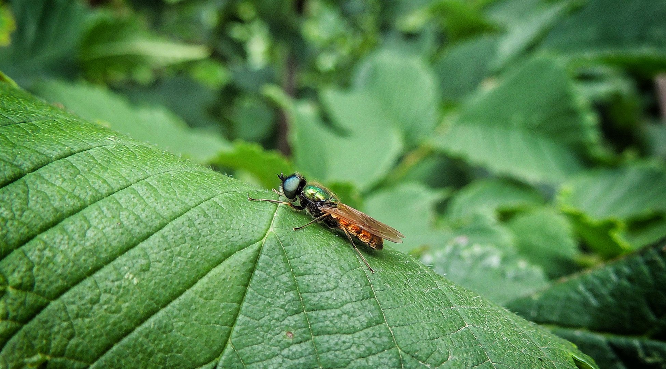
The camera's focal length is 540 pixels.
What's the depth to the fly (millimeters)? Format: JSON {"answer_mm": 43}
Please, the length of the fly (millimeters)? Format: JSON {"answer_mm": 11}
